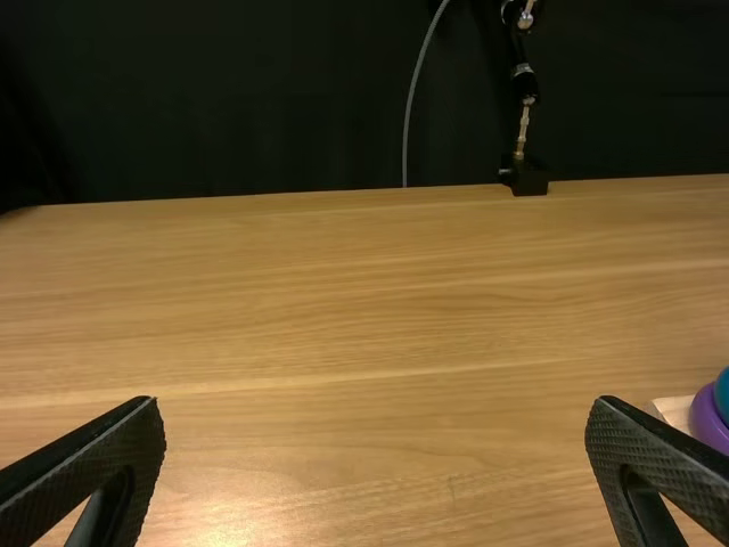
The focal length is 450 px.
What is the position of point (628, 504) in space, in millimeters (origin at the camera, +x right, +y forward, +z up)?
(41, 70, -37)

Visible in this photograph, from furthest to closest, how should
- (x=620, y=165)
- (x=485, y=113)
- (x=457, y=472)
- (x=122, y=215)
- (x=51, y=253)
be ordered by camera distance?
1. (x=620, y=165)
2. (x=485, y=113)
3. (x=122, y=215)
4. (x=51, y=253)
5. (x=457, y=472)

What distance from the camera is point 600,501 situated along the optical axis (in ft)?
0.76

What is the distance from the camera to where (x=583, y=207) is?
0.55 meters

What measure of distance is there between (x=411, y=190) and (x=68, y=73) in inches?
19.06

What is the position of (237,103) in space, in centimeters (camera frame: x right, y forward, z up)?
(-18.4, 62.4, 23.6)

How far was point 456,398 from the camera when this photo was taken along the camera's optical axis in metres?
0.29

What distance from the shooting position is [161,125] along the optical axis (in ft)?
2.07

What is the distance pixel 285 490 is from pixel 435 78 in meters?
0.57

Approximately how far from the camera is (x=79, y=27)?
0.56 metres

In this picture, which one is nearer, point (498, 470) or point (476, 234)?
point (498, 470)

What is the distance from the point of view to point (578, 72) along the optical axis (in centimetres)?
64.7

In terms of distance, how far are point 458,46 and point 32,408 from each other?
618mm

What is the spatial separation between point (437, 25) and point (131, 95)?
0.43 meters

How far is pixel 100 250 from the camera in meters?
0.47

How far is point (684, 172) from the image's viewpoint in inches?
28.84

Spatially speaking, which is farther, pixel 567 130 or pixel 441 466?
pixel 567 130

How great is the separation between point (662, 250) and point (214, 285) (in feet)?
1.49

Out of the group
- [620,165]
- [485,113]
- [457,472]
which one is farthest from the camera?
[620,165]

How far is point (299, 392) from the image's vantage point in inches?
11.86

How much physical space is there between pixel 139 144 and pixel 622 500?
2.351 ft

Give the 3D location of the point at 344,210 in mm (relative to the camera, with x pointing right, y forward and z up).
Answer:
(-30, 554, 76)

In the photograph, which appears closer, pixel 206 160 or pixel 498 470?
pixel 498 470
